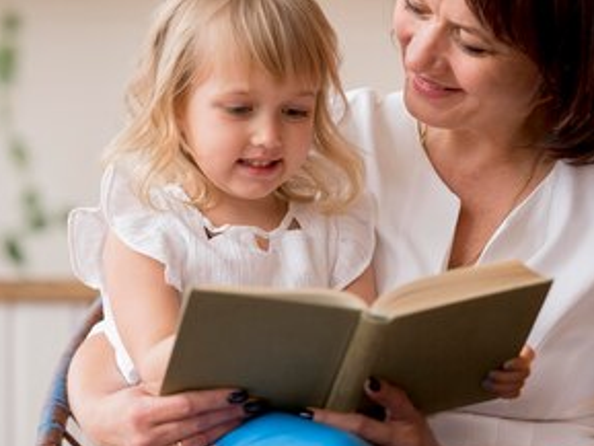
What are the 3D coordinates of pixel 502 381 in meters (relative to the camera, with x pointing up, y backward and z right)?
(-0.14, -1.59, 0.19)

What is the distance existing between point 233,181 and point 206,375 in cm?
26

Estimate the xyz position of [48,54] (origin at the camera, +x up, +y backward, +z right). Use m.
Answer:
(0.35, -3.59, -0.51)

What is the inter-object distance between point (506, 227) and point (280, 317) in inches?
18.8

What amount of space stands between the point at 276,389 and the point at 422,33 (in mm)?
423

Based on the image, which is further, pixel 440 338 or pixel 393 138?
pixel 393 138

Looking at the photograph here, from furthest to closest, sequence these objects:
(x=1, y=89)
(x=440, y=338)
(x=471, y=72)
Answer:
(x=1, y=89) → (x=471, y=72) → (x=440, y=338)

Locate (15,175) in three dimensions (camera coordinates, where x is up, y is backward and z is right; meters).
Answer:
(0.10, -3.61, -0.58)

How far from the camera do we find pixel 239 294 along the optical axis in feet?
4.44

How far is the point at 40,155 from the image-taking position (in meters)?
3.60

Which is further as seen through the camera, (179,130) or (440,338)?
(179,130)

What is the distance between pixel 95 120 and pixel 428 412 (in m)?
2.11

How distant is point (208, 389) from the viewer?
1.51 m

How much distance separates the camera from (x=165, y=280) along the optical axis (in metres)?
1.65

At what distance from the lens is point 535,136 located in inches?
73.9

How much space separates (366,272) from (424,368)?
317 millimetres

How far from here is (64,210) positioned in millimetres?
3598

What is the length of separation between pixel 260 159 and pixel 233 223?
0.30ft

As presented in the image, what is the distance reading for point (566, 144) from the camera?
1.81 m

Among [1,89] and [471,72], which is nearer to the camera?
[471,72]

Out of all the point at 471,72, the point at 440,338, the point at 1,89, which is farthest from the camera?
the point at 1,89

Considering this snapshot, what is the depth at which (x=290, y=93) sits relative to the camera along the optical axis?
1.67 m

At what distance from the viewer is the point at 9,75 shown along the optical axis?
3.55 metres
